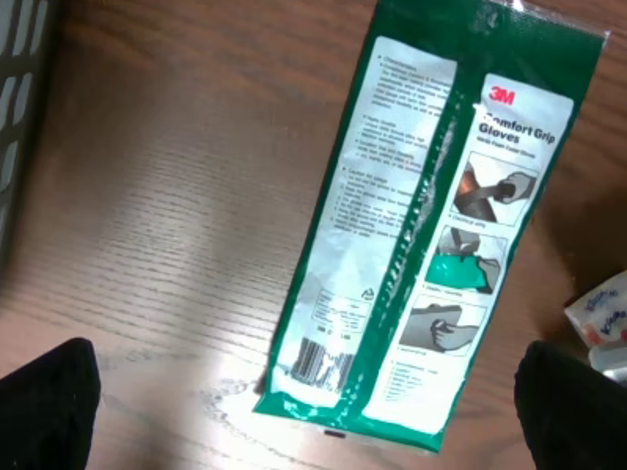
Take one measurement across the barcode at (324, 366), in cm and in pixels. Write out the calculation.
True size ≈ 3.4 cm
Opposite edges: (298, 358), (345, 374)
Size in the image = √((345 - 298)² + (374 - 358)²) = 50 px
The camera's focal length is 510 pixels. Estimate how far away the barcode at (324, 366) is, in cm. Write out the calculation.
Distance = focal length · true size / size in the image = 510 · 3.4 / 50 = 34.7 cm
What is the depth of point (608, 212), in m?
0.34
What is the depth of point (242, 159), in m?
0.32
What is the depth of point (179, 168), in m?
0.32
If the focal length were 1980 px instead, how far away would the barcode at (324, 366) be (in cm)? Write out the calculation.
Distance = focal length · true size / size in the image = 1980 · 3.4 / 50 = 134.6 cm
